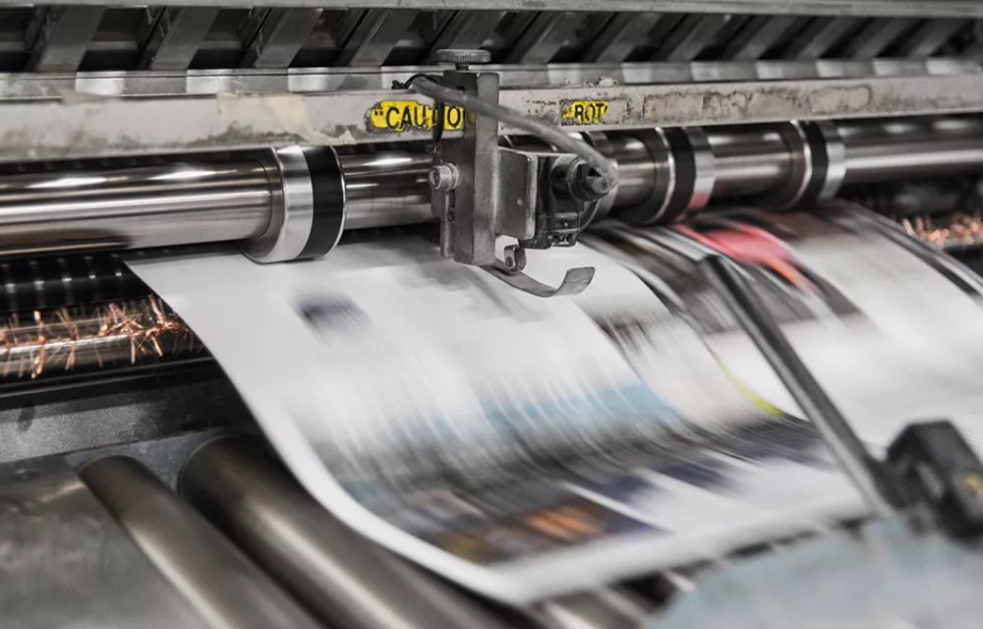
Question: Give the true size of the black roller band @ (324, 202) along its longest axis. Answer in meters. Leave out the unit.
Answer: 0.084

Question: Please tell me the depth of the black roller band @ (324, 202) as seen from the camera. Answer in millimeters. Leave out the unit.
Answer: 1329

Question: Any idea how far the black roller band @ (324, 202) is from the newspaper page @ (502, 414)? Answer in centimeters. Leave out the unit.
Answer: 22.5

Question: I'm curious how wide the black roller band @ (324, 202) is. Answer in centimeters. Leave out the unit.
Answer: 2.4

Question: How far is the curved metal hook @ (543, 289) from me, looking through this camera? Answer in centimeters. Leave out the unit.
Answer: 129.2

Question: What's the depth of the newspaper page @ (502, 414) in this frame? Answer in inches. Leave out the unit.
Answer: 49.0

